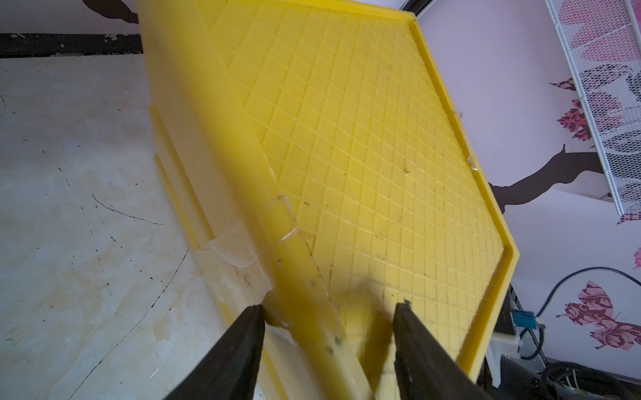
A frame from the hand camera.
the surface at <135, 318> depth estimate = 0.206 m
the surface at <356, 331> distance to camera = 0.086 m
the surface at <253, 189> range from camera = 0.069 m
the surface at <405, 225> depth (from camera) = 0.119 m
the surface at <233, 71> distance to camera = 0.082 m
